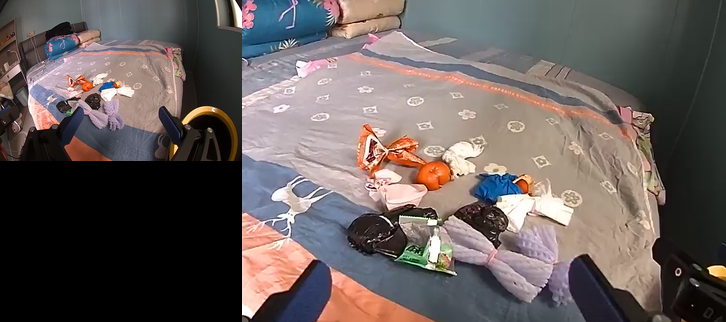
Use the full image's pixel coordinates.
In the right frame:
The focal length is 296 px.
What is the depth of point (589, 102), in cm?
89.6
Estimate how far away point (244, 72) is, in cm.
97.9
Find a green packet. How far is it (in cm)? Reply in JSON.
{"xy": [428, 256], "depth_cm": 34.6}
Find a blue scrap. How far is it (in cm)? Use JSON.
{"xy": [493, 186], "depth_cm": 49.5}
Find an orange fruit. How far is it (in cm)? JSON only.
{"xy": [434, 175], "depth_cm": 49.6}
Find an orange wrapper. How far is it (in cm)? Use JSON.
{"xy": [384, 150], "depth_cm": 52.8}
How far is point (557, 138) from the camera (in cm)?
69.3
